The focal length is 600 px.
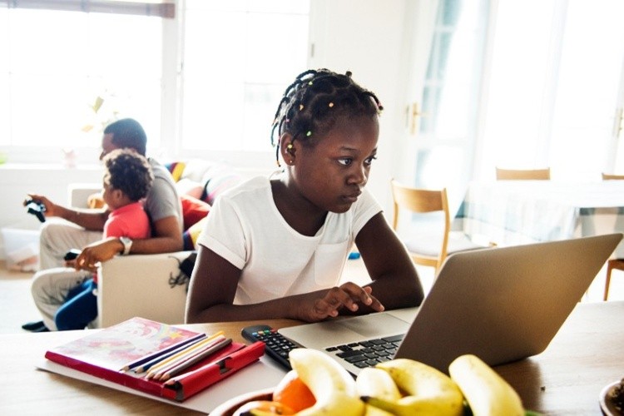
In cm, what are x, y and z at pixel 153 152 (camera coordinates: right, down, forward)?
(-110, -38, 418)

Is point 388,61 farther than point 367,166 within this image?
Yes

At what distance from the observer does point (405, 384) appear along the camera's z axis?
1.76 ft

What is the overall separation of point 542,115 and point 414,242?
244 cm

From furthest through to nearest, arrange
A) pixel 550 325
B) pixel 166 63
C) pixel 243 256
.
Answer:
pixel 166 63 → pixel 243 256 → pixel 550 325

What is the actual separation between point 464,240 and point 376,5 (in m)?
2.01

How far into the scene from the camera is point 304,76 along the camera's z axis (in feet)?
4.47

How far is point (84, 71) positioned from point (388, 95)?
2.16 m

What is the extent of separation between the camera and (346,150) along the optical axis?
4.05 ft

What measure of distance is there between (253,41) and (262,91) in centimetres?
36

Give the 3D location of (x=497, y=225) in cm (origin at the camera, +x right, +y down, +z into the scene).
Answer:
(89, 8, 289)

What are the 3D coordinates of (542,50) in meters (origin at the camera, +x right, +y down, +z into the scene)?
(1.88, -1.28, 4.91)

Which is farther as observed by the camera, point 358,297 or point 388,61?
point 388,61

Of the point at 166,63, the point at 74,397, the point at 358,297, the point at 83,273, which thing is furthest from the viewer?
the point at 166,63

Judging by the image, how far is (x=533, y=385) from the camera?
84 cm

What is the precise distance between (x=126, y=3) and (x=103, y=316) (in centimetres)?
277

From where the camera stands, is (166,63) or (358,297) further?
(166,63)

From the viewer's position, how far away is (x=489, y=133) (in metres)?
4.90

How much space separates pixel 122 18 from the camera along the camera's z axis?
13.6 ft

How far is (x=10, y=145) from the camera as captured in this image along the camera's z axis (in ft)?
13.6

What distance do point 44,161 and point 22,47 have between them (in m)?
0.78

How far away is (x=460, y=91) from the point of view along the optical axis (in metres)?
4.49

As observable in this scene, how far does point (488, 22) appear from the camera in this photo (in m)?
4.36
